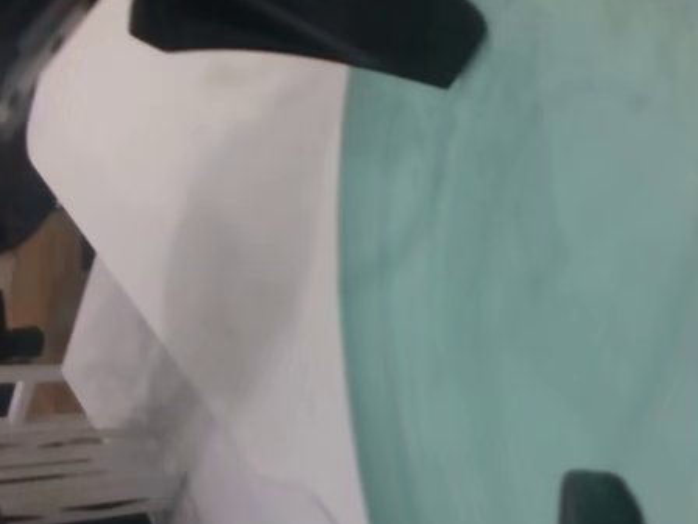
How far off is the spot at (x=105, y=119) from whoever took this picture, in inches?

Relative to the camera, the spot at (x=105, y=119) sits at a depth of 25.5 in.

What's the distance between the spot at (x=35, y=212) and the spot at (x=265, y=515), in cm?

The vector from the spot at (x=35, y=212) to the spot at (x=265, y=515) has a length of 124.8 cm.

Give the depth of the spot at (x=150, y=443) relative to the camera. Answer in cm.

From where the picture was taken, the spot at (x=150, y=443) is about 136.7 cm away.

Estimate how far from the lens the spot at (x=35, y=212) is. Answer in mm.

In camera coordinates, the spot at (x=35, y=212) has a depth of 2144 mm.

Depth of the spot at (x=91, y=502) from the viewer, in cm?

In camera coordinates, the spot at (x=91, y=502) has a depth of 132.6 cm.

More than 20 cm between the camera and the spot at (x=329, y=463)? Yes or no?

Yes

